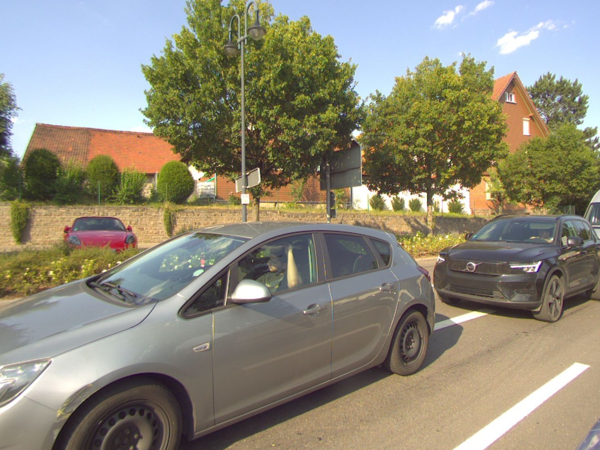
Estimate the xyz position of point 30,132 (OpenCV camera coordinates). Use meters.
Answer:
(-25.49, -8.46, 37.31)

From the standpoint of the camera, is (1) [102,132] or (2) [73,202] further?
(1) [102,132]

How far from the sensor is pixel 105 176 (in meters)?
21.0

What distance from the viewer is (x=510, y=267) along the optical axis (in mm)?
5904

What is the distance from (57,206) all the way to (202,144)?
10425 mm

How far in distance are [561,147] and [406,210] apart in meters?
10.5

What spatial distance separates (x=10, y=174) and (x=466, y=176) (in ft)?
75.0

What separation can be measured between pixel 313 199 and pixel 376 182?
29.8ft

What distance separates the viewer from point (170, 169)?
22.3 metres

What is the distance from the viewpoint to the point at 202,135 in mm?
12286

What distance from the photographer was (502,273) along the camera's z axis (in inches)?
230

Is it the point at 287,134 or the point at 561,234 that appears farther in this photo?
the point at 287,134

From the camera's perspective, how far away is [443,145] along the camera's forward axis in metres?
19.0

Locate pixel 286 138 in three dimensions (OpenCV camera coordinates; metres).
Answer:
(-0.40, -2.49, 11.89)

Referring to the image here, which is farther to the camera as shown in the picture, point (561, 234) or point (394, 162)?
point (394, 162)

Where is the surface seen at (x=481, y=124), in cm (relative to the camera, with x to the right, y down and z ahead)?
(744, -399, 1629)

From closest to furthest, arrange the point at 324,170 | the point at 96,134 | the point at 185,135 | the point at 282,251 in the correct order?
the point at 282,251 < the point at 185,135 < the point at 324,170 < the point at 96,134

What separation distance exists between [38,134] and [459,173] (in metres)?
37.8

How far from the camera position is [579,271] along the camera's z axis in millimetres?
6703

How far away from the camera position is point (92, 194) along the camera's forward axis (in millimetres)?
21295

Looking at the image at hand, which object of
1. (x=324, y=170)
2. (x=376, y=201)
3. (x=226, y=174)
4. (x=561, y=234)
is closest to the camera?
(x=561, y=234)

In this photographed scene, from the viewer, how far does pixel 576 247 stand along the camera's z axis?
21.8ft

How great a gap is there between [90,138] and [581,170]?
40940mm
